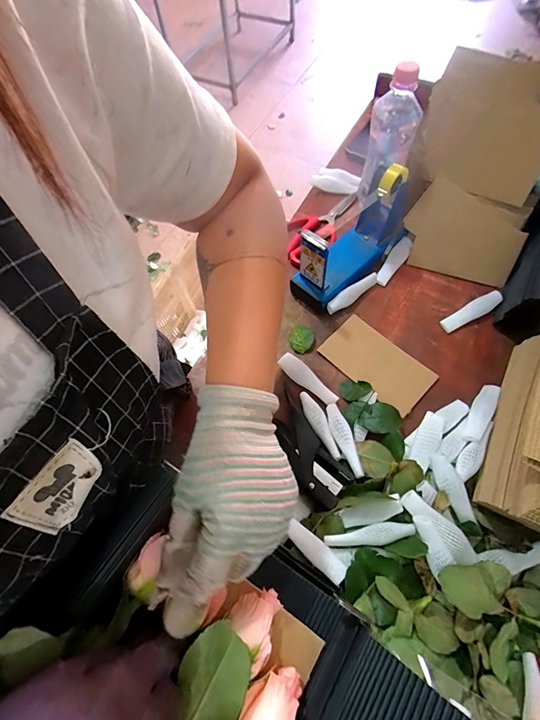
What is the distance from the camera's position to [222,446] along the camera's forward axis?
0.753ft

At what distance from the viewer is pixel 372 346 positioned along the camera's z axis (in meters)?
0.487

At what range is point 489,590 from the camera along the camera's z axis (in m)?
0.325

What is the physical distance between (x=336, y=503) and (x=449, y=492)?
0.115m

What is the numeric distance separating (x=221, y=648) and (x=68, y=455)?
0.498 feet

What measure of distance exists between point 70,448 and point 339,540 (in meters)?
0.280

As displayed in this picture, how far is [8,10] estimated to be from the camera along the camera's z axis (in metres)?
0.129

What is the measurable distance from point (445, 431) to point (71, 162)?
43.0 cm

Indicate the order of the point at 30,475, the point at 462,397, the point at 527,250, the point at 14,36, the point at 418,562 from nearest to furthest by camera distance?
the point at 14,36, the point at 30,475, the point at 418,562, the point at 462,397, the point at 527,250

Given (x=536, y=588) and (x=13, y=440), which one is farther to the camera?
(x=536, y=588)

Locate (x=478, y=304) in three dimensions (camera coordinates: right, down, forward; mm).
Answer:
(286, -76, 497)

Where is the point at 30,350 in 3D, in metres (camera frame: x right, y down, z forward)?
(-0.109, -0.004, 0.165)

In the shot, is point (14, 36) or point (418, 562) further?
point (418, 562)

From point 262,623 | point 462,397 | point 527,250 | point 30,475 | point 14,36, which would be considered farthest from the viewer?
point 527,250

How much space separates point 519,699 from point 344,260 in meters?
0.505

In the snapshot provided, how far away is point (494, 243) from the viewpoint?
54.4 cm

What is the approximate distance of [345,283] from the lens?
51.3 cm

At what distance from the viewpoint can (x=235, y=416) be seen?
0.244 metres

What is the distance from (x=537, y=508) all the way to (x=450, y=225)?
1.443 ft

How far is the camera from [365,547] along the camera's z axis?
35.9 centimetres

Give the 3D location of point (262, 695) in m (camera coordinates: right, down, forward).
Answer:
(-0.004, 0.201, 0.216)

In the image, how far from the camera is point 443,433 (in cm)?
42.3
